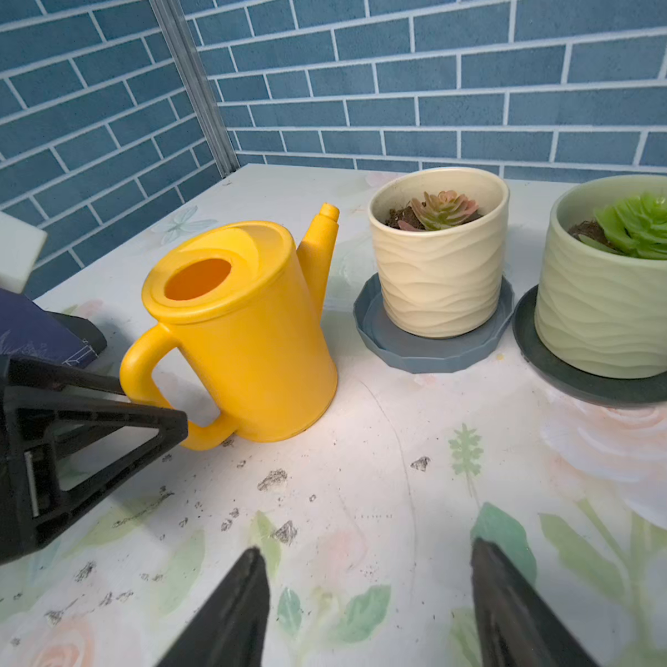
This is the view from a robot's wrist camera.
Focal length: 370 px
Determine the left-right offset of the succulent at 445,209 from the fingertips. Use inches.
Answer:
That's 2.5 inches to the right.
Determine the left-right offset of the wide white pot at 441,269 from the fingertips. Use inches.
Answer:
That's 2.2 inches to the right.
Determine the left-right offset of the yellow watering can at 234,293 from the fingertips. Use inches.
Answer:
That's 2.7 inches to the left.
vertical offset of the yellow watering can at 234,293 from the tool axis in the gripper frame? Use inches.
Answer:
Move the gripper 0.9 inches up.
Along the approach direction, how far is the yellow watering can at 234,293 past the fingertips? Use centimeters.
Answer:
Approximately 12.8 centimeters.
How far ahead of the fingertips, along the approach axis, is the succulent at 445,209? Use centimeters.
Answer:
Around 23.8 centimeters to go.
